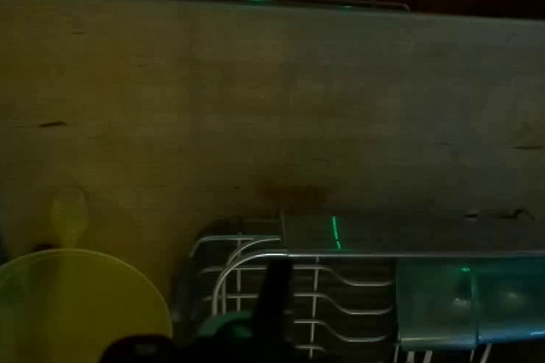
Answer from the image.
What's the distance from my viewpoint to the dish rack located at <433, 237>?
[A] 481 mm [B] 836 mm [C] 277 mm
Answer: [A] 481 mm
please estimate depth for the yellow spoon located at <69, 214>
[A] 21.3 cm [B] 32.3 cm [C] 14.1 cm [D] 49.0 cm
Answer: [D] 49.0 cm
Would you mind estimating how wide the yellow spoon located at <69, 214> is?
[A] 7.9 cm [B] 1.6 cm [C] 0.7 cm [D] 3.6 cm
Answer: [D] 3.6 cm
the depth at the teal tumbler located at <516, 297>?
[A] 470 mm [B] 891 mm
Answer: [A] 470 mm
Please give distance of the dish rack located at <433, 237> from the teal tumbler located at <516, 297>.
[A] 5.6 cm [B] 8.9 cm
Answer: [B] 8.9 cm
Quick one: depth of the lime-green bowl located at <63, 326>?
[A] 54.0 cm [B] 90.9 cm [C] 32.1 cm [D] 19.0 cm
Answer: [A] 54.0 cm
